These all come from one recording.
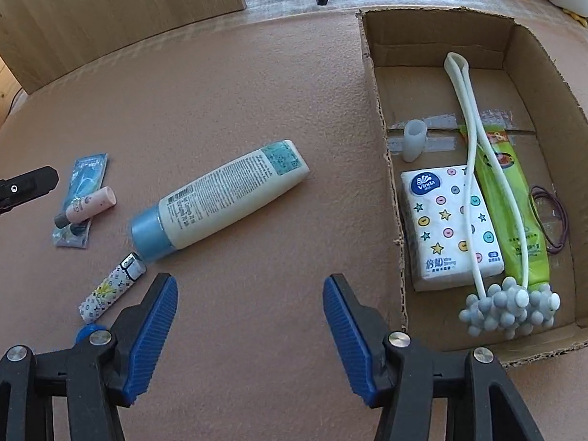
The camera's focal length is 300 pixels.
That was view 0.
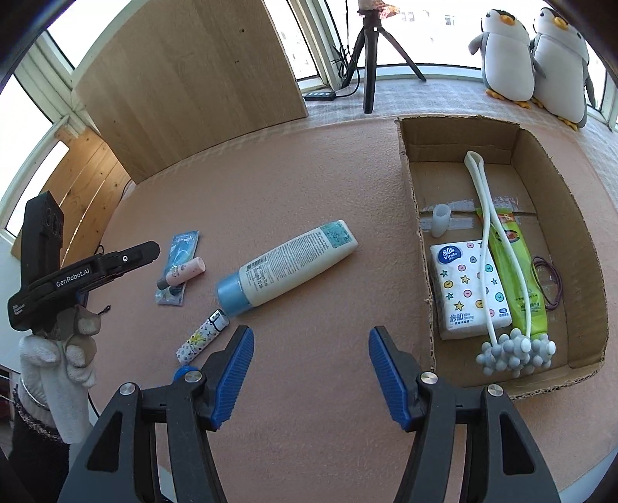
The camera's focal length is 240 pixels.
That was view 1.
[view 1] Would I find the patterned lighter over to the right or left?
left
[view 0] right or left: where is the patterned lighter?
left
